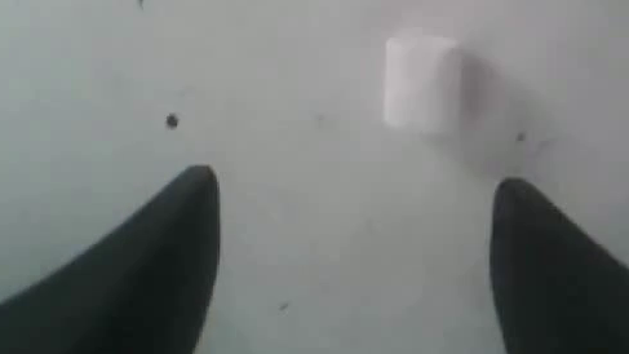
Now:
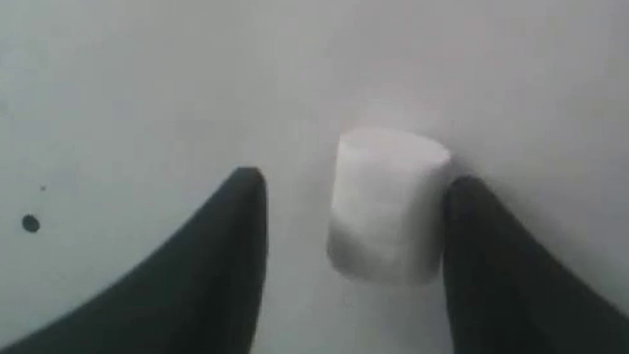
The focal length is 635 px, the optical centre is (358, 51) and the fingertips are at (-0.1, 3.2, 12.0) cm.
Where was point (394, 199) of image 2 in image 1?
[425, 71]
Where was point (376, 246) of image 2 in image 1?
[415, 104]
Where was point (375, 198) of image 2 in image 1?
[412, 73]
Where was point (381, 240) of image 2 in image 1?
[419, 100]
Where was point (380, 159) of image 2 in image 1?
[414, 48]
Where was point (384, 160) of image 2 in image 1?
[416, 48]
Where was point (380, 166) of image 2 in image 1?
[414, 52]
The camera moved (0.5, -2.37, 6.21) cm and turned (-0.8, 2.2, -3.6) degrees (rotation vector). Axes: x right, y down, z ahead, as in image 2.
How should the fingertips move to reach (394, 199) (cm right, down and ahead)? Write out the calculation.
In image 1: (425, 71)
Lens distortion: small
Corrected for the turn = (425, 71) rotated by (0.8, -2.2, 3.6) degrees = (399, 65)
Shift in y = 65 - 199 = -134 px
Pixels from centre = 65 - 51 = 14 px
Depth = (focal length × move down - pixels from centre × move ahead) / shift = (635 × (-2.37) - 14 × 6.21) / (-134) = (-1504.95 - 86.94) / (-134) = -1591.89 / (-134) = 11.9 cm
Right of the camera = (x - centre x) × depth / focal length = (394 - 358) × 11.9 / 635 = 0.7 cm
Down from the camera = (y - centre y) × depth / focal length = (199 - 51) × 11.9 / 635 = 2.8 cm
From the fingertips = (right, down, depth) - fingertips = (0.7, 2.8, 11.9) - (-0.1, 3.2, 12.0) = (0.8, -0.4, -0.1) cm
Would the fingertips close on that exact spot? yes
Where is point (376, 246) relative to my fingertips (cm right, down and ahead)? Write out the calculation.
In image 1: (415, 104)
Lens distortion: small
Corrected for the turn = (415, 104) rotated by (0.8, -2.2, 3.6) degrees = (387, 98)
Shift in y = 98 - 246 = -148 px
Pixels from centre = 98 - 51 = 47 px
Depth = (focal length × move down - pixels from centre × move ahead) / shift = (635 × (-2.37) - 47 × 6.21) / (-148) = (-1504.95 - 291.87) / (-148) = -1796.82 / (-148) = 12.1 cm
Right of the camera = (x - centre x) × depth / focal length = (376 - 358) × 12.1 / 635 = 0.3 cm
Down from the camera = (y - centre y) × depth / focal length = (246 - 51) × 12.1 / 635 = 3.7 cm
From the fingertips = (right, down, depth) - fingertips = (0.3, 3.7, 12.1) - (-0.1, 3.2, 12.0) = (0.4, 0.5, 0.1) cm
Would the fingertips close on that exact spot? yes
